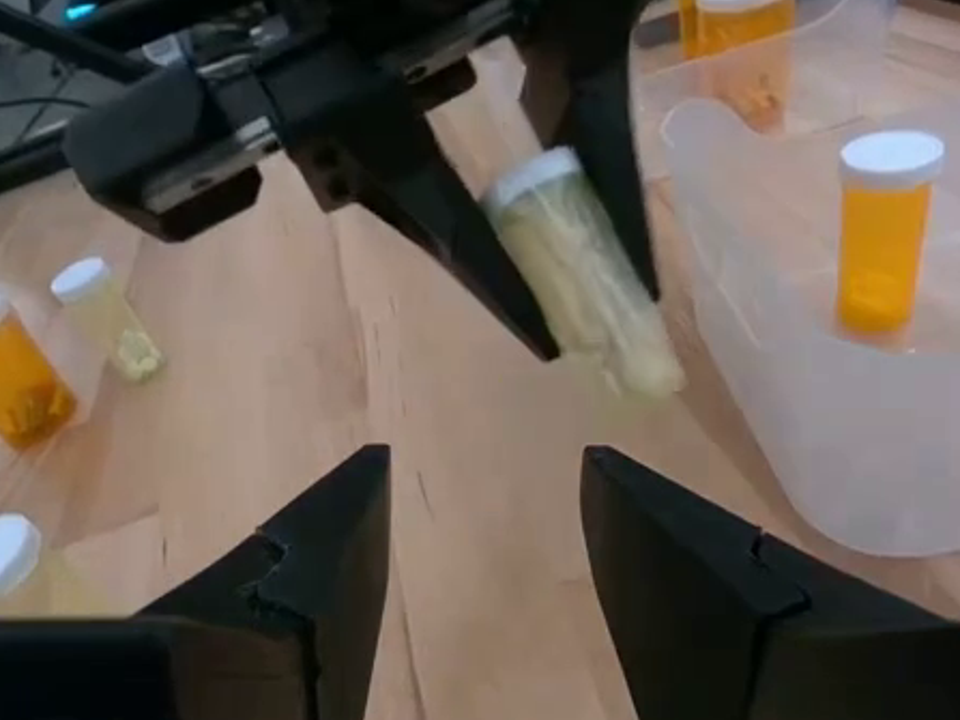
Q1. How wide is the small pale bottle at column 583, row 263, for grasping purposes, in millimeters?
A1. 24

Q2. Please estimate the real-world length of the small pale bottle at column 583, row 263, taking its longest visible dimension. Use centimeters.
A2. 6.2

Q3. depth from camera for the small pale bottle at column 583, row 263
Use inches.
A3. 6.4

